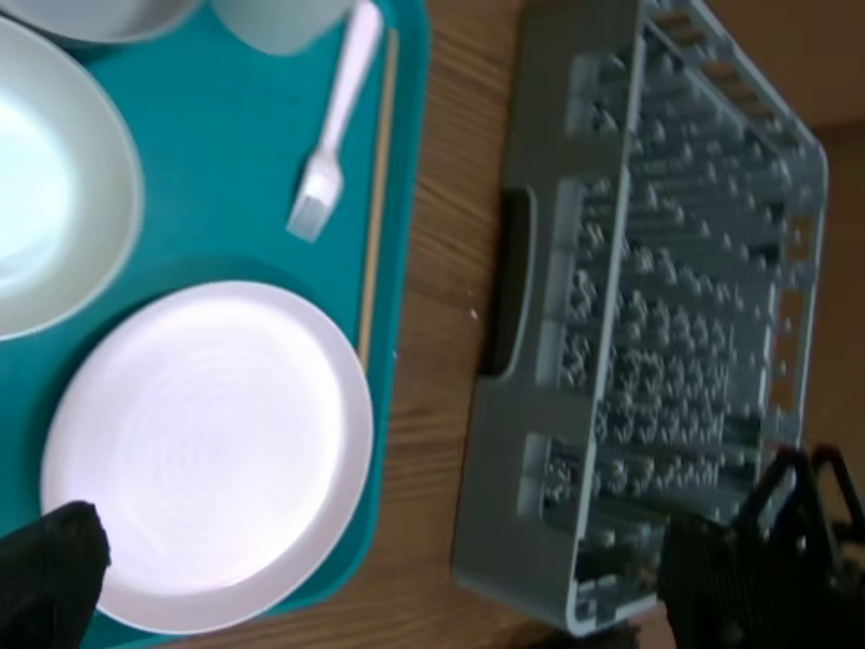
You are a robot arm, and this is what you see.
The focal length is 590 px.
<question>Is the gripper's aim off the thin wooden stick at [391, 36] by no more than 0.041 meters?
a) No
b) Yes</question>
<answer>a) No</answer>
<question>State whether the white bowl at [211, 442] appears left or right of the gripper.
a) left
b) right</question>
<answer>a) left</answer>
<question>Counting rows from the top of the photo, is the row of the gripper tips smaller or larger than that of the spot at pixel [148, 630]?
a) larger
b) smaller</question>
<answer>b) smaller</answer>
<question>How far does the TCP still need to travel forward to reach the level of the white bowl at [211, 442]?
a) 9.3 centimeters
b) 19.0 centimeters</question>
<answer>b) 19.0 centimeters</answer>
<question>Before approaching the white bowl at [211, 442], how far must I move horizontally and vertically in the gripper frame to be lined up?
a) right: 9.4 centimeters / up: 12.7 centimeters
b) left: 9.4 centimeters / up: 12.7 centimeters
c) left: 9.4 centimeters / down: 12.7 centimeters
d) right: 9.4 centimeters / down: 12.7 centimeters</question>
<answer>c) left: 9.4 centimeters / down: 12.7 centimeters</answer>
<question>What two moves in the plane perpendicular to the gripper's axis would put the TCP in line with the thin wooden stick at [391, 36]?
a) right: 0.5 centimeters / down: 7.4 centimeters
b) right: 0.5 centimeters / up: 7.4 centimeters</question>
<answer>b) right: 0.5 centimeters / up: 7.4 centimeters</answer>
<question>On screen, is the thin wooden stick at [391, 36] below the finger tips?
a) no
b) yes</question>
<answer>a) no</answer>
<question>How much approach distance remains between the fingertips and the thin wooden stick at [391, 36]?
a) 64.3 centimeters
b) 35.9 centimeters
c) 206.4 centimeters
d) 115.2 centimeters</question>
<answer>b) 35.9 centimeters</answer>
